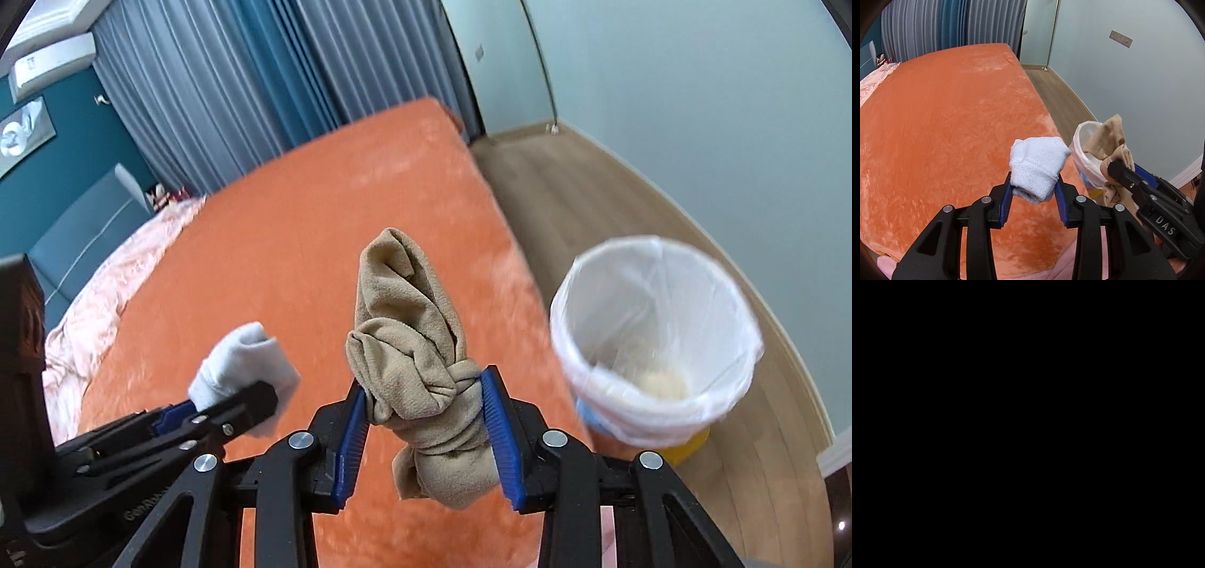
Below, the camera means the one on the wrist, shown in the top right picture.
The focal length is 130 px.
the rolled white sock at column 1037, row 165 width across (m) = 0.045
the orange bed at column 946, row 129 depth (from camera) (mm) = 364
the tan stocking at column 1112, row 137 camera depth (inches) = 5.3
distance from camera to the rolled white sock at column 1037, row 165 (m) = 0.101
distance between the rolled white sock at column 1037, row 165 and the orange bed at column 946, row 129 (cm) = 38.9
